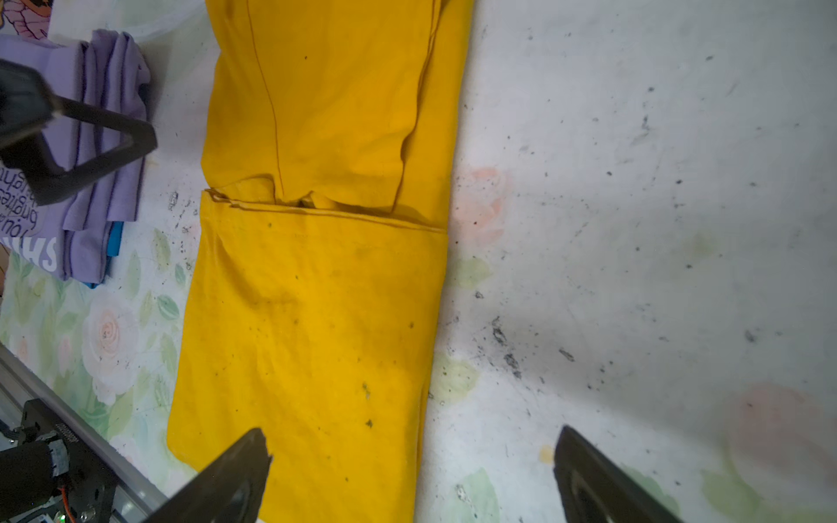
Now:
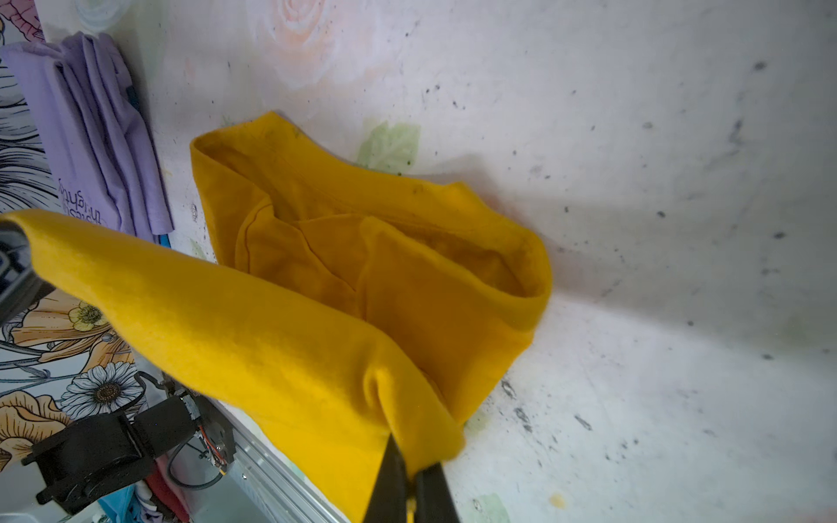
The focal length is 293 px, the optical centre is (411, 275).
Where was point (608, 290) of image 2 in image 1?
[579, 231]
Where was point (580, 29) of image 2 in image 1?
[551, 66]
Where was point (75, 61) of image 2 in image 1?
[102, 47]
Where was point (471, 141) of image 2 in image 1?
[476, 130]
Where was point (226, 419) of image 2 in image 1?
[110, 470]
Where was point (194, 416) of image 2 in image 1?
[58, 471]
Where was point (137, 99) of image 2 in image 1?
[145, 98]
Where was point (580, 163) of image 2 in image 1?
[555, 143]
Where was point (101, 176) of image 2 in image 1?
[75, 150]
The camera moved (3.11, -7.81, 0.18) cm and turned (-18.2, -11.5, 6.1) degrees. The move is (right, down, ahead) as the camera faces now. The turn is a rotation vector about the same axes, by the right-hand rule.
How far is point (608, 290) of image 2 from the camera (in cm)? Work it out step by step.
Match in image 1: (579, 231)
Lens distortion: small
Without the rotation = (579, 231) rotated by (18.2, 11.5, -6.1) degrees = (686, 82)
Parallax in y = 82 - 290 = -208 px
Pixels from centre = 82 - 275 = -193 px
Depth = (focal length × move down - pixels from centre × move ahead) / parallax = (293 × (-7.81) - (-193) × 0.18) / (-208) = (-2288.33 - (-34.74)) / (-208) = -2253.59 / (-208) = 10.8 cm
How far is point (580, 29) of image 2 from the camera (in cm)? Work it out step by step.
Match in image 1: (551, 66)
Lens distortion: small, but non-square pixels can throw off triangulation
Depth ≈ 9.6 cm
